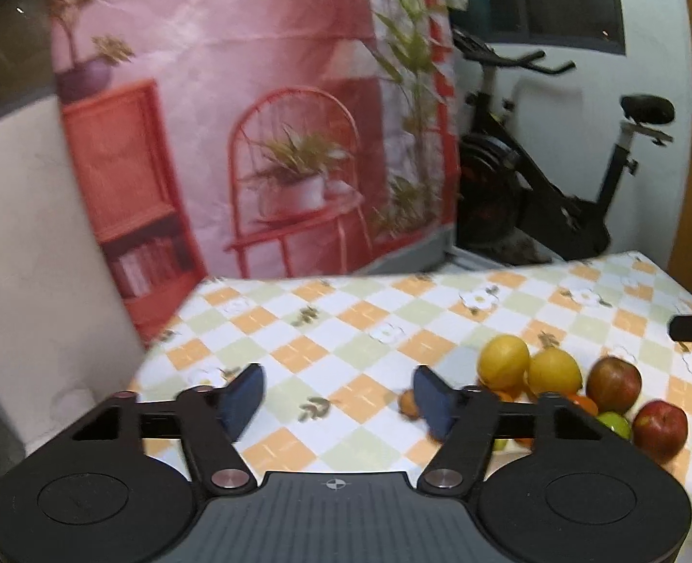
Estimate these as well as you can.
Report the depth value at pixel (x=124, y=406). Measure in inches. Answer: Close to 3.2 in.
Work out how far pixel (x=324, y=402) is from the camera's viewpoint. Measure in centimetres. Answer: It's about 38.0 cm away.
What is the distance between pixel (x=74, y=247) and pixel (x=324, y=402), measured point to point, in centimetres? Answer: I get 91.7 cm.
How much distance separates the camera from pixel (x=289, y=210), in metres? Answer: I'd say 0.947 m.
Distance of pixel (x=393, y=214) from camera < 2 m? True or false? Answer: True.
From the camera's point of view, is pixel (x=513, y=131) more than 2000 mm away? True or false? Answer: False.
